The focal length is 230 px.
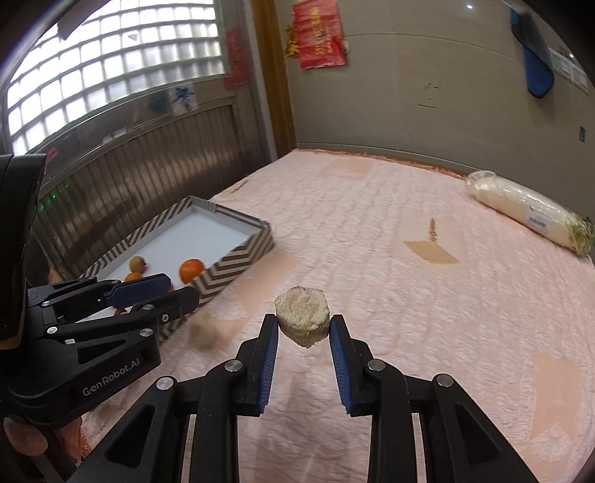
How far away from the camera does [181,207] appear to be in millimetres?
377

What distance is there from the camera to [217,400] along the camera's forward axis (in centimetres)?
5.9

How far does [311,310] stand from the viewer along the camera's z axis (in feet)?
0.39

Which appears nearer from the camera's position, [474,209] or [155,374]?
[155,374]

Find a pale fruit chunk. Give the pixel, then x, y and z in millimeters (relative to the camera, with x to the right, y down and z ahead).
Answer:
[302,315], at (2, 27, 116)

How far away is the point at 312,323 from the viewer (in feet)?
0.37

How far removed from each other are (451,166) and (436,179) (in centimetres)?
22.5

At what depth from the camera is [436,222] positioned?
29.6cm

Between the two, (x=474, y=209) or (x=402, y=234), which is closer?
(x=402, y=234)

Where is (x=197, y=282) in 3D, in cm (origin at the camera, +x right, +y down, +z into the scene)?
(-10.2, 1.9, 21.4)

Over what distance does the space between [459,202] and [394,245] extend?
0.21 meters

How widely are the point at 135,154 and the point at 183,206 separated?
0.21 metres

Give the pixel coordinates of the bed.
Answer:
(427,297)

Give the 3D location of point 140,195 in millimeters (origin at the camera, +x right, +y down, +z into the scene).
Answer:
(-368, -159, 424)

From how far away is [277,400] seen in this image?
6.03 inches

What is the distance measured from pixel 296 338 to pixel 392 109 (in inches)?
27.71

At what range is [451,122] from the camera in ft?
1.47

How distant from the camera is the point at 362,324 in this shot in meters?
0.20

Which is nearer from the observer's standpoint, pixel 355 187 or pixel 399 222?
pixel 399 222
